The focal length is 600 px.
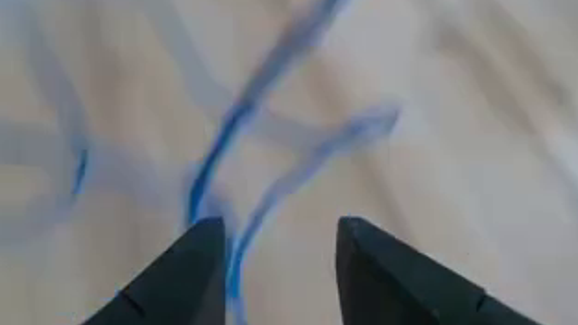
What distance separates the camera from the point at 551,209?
12.37 inches

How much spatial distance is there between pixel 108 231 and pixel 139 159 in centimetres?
3.5

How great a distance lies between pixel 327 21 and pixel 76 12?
136 mm

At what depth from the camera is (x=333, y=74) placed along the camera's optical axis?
30.7cm

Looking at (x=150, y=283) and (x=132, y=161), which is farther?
(x=132, y=161)

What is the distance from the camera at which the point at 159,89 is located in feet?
0.85

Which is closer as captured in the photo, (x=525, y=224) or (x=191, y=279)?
(x=191, y=279)

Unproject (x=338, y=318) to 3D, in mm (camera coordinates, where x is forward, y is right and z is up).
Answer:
(231, 18, -59)

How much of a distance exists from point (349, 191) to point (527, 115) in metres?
0.14

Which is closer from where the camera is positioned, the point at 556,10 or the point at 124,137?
the point at 124,137

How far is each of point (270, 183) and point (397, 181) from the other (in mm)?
65

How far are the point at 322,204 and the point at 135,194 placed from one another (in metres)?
0.08

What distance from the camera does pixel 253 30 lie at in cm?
30.4

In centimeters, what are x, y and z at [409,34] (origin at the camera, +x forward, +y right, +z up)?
(35.2, 6.9, 7.5)

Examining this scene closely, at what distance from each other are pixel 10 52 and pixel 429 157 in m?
0.20

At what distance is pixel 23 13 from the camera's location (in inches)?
9.92

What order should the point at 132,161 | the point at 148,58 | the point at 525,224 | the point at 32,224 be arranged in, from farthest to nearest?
the point at 525,224
the point at 148,58
the point at 132,161
the point at 32,224

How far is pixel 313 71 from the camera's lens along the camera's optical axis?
0.996ft

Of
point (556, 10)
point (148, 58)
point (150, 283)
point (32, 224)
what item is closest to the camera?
point (150, 283)

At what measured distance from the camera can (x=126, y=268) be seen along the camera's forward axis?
0.21 meters

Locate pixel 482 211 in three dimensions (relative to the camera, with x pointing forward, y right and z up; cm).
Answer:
(29.4, 9.1, -2.3)

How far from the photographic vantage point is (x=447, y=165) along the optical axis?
0.30 meters

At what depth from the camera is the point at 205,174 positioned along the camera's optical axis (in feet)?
0.80
